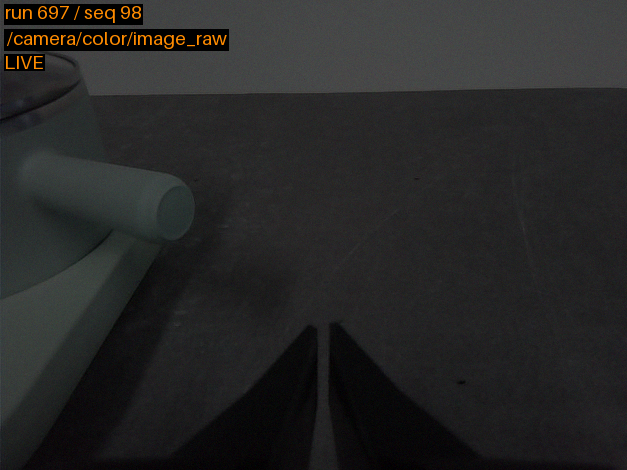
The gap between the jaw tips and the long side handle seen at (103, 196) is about thirteen centimetres.
